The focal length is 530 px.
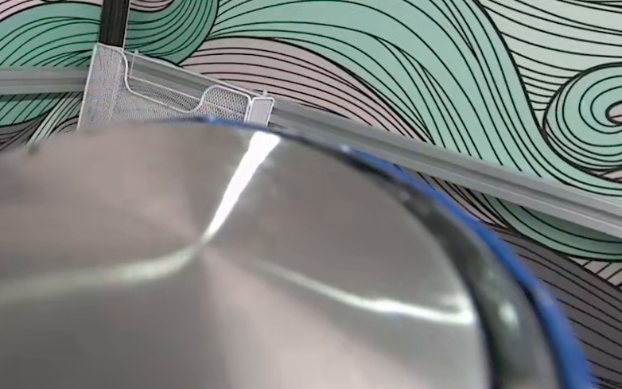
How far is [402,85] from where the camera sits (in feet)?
2.14

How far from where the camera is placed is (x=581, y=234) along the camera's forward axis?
0.63 m

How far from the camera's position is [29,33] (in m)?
0.64

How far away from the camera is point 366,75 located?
0.66 metres

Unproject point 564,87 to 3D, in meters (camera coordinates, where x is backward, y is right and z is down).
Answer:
(-0.601, 0.244, -0.104)

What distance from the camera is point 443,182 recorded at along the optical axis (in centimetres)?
66.2

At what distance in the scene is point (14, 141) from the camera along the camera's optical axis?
0.70 m

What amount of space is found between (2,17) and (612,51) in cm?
67.5

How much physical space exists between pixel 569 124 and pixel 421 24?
173 mm

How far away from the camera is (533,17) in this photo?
59.4cm

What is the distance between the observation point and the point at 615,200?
0.60 m

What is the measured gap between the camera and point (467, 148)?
64.5 centimetres

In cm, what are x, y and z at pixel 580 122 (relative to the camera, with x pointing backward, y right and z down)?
(-60.4, 25.7, -7.1)

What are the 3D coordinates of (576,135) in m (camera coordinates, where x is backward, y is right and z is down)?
(-0.608, 0.255, -0.060)
